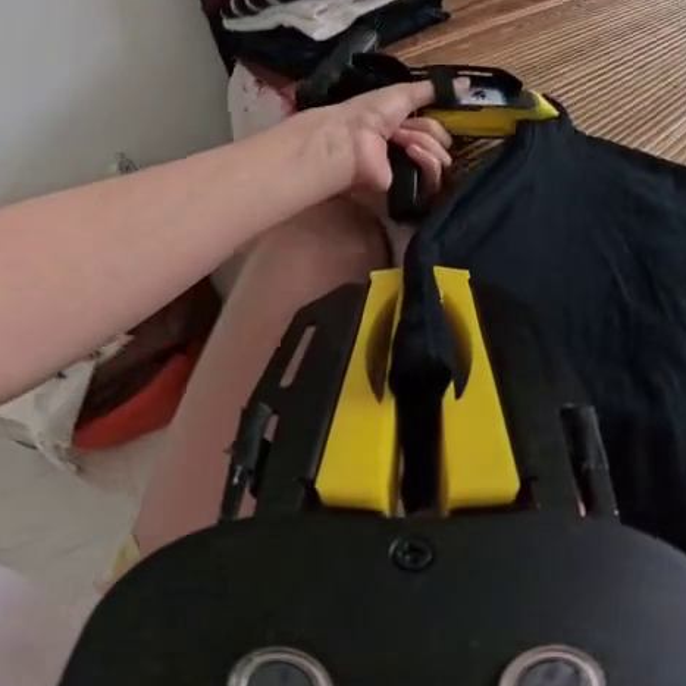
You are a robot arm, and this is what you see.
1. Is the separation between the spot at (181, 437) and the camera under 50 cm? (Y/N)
Y
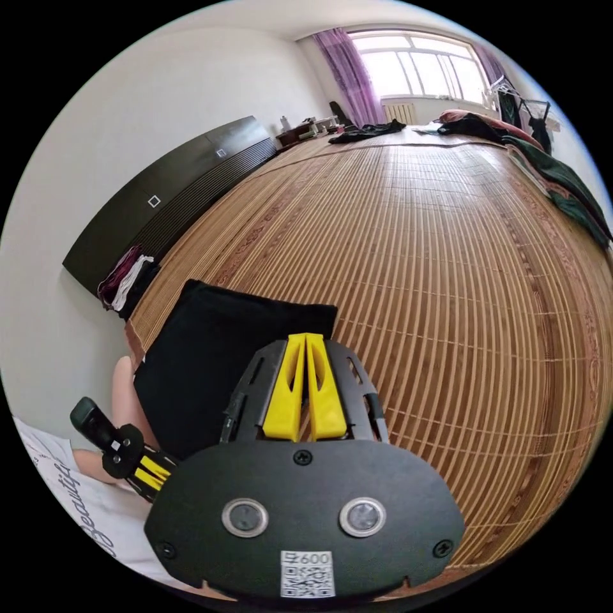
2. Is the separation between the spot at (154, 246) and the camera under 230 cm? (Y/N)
Y
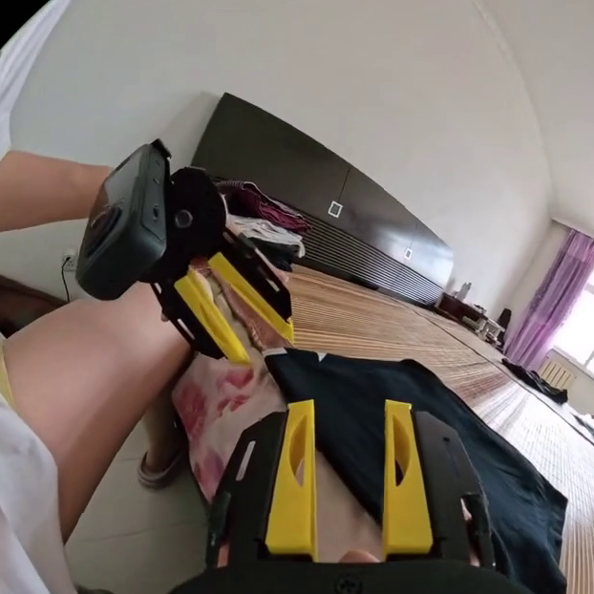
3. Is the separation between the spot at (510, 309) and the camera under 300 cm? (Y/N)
N
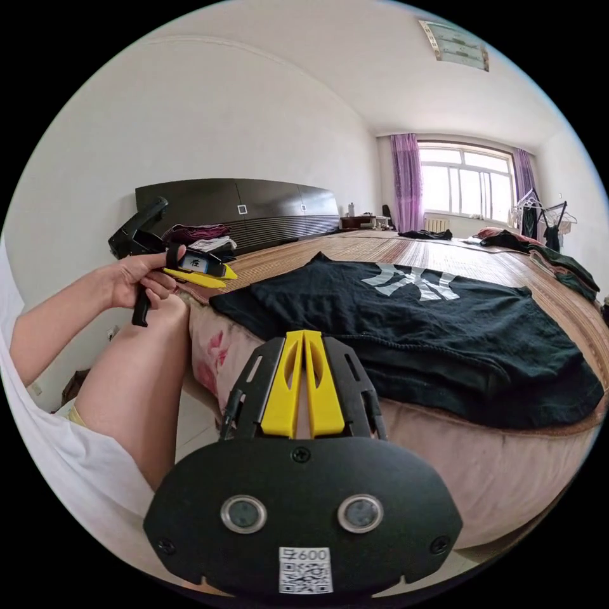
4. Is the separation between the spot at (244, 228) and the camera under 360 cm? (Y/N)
Y
